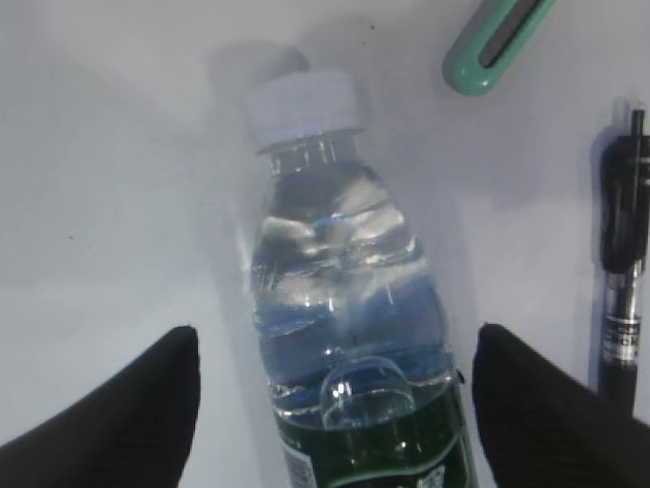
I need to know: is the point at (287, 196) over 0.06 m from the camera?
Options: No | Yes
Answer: Yes
